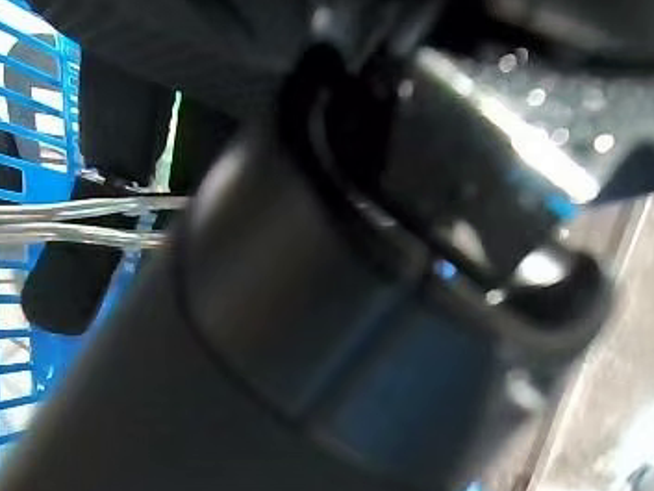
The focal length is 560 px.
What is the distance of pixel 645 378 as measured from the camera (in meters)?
0.644

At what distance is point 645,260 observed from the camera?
585 mm

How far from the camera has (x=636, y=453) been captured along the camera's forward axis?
2.226 ft

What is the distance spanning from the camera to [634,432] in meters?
0.664
